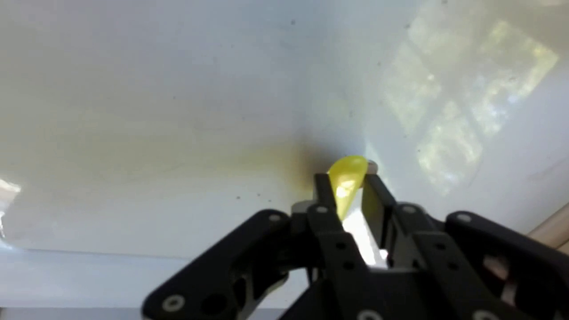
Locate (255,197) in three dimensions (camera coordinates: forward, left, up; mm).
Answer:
(223, 22, -24)

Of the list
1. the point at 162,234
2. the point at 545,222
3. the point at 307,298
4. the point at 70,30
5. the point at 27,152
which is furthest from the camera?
the point at 545,222

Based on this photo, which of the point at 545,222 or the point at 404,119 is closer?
the point at 404,119

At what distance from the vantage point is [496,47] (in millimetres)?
163

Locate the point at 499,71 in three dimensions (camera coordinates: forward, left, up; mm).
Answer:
(174, -113, 48)

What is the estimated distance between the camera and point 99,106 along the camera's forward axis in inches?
6.42

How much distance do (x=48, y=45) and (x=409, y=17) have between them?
0.522 feet

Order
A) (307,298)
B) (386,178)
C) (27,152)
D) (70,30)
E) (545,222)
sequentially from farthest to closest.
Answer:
(545,222), (386,178), (27,152), (70,30), (307,298)

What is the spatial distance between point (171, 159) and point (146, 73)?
0.183 feet

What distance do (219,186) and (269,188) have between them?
0.106 feet

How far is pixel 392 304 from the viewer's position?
0.083 meters

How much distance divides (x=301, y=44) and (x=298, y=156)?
7.1 cm

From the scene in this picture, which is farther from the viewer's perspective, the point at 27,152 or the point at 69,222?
the point at 69,222

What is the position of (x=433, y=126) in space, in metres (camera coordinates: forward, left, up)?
(0.195, -0.087, 0.021)

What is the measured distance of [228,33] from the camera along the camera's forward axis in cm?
14.4

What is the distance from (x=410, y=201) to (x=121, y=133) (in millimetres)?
198

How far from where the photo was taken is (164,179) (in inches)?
7.97

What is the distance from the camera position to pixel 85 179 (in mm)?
197

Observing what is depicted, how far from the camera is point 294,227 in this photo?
124 millimetres

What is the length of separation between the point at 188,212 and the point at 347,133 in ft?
0.401

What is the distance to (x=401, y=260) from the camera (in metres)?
0.115

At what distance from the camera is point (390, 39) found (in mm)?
154

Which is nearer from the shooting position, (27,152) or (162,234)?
(27,152)
